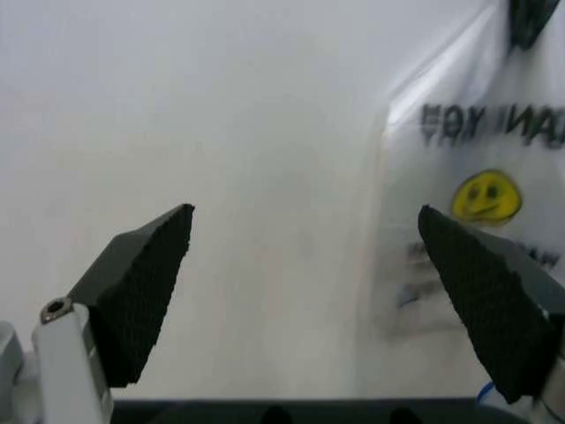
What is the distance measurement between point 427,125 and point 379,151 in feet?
0.21

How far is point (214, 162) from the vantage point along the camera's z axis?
0.39 metres

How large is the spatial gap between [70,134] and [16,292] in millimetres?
219

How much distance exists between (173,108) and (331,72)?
0.680 ft

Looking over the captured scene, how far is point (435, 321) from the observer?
482mm

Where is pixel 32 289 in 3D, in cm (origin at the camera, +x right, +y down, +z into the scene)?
(-38.0, 8.6, 43.4)

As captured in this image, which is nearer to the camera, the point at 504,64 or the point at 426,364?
the point at 504,64

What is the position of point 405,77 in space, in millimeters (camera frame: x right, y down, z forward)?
(163, -134, 374)

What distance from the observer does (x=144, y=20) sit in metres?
0.34

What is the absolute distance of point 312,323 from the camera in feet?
1.56

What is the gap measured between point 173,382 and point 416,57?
0.53 m

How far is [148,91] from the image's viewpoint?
364 mm

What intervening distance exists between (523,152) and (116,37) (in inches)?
21.17

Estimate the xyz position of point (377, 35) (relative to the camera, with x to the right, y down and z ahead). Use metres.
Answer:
(0.121, -0.168, 0.359)

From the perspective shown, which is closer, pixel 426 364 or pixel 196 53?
pixel 196 53

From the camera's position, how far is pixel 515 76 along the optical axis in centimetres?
36.3

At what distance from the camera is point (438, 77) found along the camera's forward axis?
0.35 m

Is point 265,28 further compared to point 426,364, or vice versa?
point 426,364

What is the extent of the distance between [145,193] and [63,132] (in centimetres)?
11.6

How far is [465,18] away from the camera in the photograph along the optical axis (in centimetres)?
35.8

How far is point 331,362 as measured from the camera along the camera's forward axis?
500mm
